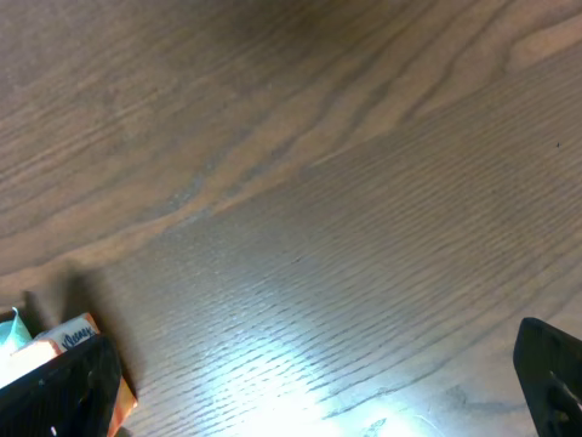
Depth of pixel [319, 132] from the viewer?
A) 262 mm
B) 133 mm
A)
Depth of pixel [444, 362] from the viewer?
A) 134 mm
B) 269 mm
B)
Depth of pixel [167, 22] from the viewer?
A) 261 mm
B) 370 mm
A)
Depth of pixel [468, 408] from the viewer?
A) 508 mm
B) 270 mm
B)
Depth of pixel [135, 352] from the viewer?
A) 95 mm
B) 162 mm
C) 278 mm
C)
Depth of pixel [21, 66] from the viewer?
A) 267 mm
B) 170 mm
A)
